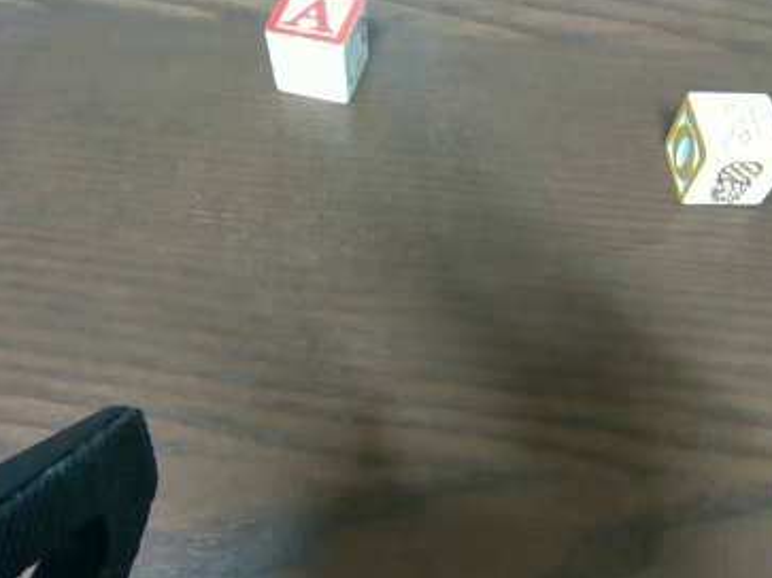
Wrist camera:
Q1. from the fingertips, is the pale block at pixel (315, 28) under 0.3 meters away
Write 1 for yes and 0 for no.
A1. 1

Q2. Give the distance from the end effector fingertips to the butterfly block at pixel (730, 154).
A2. About 0.169 meters.

